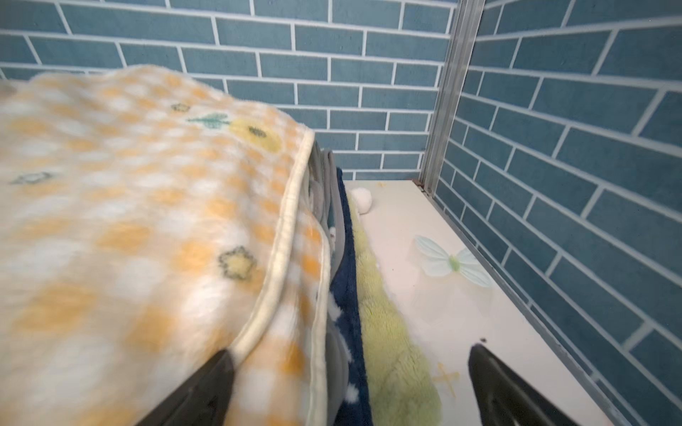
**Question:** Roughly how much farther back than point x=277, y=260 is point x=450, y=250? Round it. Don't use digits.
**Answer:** twenty-four centimetres

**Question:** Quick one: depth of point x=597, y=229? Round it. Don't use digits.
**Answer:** twenty-five centimetres

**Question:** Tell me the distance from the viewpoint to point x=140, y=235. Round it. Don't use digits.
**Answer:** ten centimetres

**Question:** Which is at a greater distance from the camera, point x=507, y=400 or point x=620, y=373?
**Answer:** point x=620, y=373

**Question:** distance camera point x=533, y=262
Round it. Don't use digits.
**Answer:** thirty-three centimetres

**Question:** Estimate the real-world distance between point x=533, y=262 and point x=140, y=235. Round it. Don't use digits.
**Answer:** forty-two centimetres

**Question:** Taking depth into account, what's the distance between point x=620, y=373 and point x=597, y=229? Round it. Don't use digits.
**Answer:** fourteen centimetres

